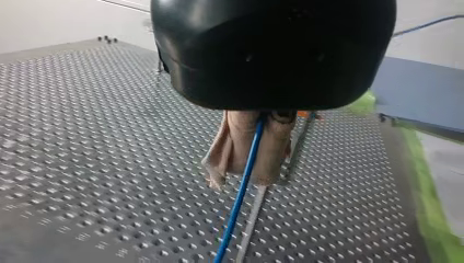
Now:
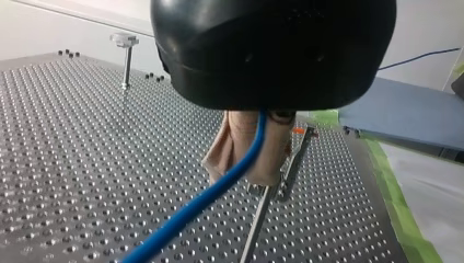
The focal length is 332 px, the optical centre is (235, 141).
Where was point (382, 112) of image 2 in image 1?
[423, 99]
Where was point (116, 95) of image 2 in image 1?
[149, 81]
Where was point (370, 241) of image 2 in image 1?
[390, 232]
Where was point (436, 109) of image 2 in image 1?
out of view
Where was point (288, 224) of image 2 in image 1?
[302, 210]
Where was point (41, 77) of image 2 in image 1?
[77, 63]
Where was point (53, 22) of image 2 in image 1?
[94, 11]
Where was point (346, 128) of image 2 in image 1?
[382, 116]
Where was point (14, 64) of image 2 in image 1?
[56, 49]
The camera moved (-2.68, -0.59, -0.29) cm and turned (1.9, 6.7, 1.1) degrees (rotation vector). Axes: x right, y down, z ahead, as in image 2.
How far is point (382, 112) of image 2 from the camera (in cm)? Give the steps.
Match in image 1: (423, 99)
Lens distortion: small
With the camera's turn undone = (423, 99) rotated by (-1.9, -6.7, -1.1) degrees = (373, 109)
Parallax in x = 373 - 382 = -9 px, too small to triangulate
Depth by eye: about 97.9 cm
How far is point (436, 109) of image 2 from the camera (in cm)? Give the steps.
Match in image 1: out of view, so can't triangulate
Depth by eye: about 106.2 cm
